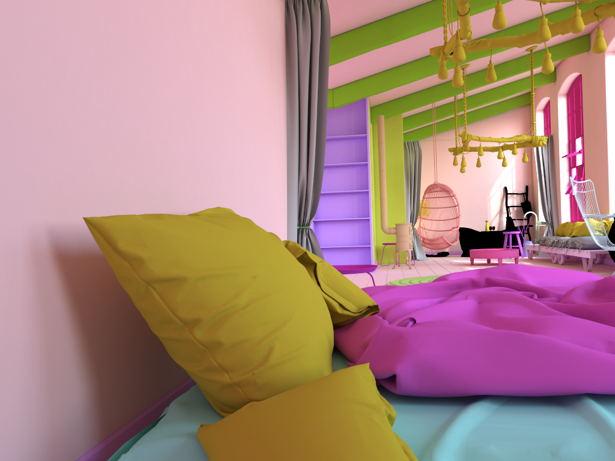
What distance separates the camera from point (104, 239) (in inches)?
51.6

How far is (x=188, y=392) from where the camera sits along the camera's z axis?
1646mm

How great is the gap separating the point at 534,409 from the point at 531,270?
1.53 metres

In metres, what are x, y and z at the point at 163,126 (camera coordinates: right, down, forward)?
(-0.56, -0.43, 2.06)

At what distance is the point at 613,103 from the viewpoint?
8.96m

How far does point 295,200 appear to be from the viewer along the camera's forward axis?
448 centimetres

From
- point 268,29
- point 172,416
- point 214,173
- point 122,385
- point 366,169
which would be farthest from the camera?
point 366,169

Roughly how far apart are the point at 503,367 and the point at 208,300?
794mm

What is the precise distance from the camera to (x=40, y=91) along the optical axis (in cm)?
133

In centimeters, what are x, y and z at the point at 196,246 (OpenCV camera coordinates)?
(-29, 3, 140)

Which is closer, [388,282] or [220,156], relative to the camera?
[220,156]

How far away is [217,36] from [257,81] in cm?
84

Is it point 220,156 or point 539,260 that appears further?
point 539,260

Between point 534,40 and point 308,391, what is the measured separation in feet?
15.1

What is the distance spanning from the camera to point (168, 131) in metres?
2.10

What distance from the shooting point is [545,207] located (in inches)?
467

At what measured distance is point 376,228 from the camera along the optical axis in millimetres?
11162

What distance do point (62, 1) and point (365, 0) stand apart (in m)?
4.68

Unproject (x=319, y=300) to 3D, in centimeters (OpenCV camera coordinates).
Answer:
(4, 21, 172)

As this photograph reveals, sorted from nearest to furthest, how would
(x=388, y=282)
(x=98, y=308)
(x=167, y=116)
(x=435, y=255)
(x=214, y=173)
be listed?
(x=98, y=308)
(x=167, y=116)
(x=214, y=173)
(x=388, y=282)
(x=435, y=255)

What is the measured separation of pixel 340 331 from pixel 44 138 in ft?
4.31

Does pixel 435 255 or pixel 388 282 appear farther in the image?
pixel 435 255

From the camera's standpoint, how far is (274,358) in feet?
4.46
